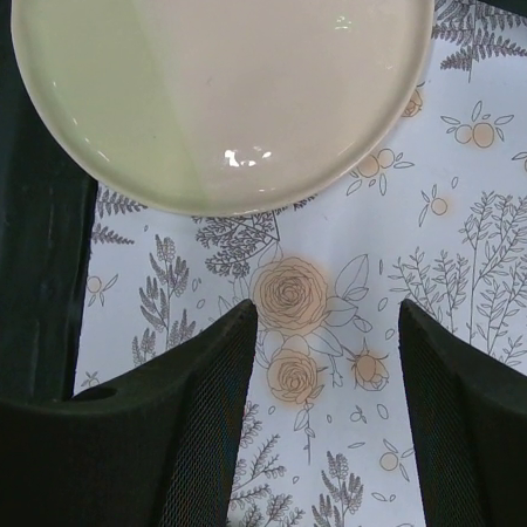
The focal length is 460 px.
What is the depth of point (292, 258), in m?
0.237
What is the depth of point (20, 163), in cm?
24.3
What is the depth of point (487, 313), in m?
0.232
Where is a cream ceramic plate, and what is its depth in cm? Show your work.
Location: (206, 88)
Opposite edges: (28, 90), (412, 90)
Apparent span = 412 - 28 = 384 px
Physical span ≈ 19.3 cm
Depth = focal length × physical span / apparent span = 460 × 19.3 / 384 = 23.1 cm
